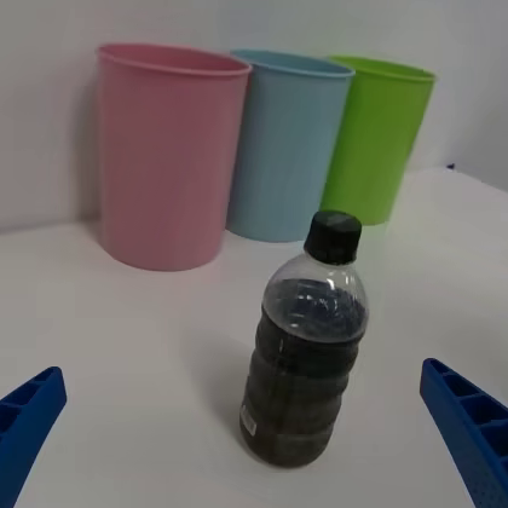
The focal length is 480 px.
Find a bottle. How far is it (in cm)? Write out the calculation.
Pixel: (305, 342)
Edges: (257, 329), (358, 350)
Size in the image = sqrt((358 - 257)**2 + (350 - 329)**2) = 103 px
Actual size ~ 6.5 cm
Distance from the camera = focal length * actual size / size in the image = 480 * 6.5 / 103 = 30.3 cm
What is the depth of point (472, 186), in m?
0.97
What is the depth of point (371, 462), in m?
0.35
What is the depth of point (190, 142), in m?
0.47
